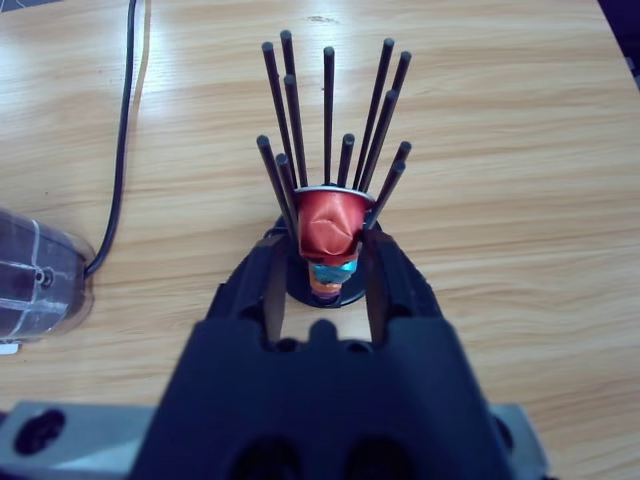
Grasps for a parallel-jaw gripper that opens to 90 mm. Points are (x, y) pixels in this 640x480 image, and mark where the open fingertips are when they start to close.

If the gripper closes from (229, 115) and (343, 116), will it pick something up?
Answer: Yes

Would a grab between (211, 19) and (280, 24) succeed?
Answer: No

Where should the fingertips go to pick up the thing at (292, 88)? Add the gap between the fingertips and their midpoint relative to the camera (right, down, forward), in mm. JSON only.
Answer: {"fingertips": [[250, 124], [325, 115]], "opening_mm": 33, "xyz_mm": [-17, -59, 132]}

